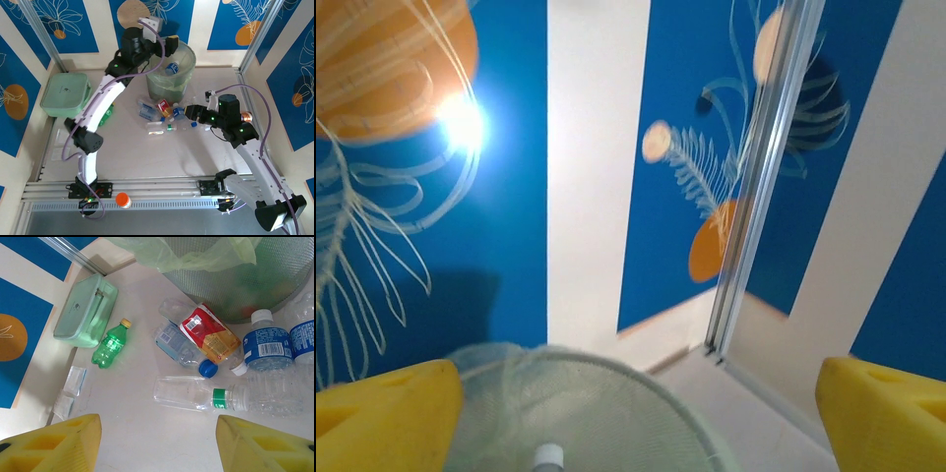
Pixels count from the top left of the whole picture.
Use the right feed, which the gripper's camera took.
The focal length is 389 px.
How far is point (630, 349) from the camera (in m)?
0.670
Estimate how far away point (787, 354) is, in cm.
72.8
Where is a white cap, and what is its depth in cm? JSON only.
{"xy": [548, 457], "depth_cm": 39.4}
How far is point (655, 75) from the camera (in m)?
0.458
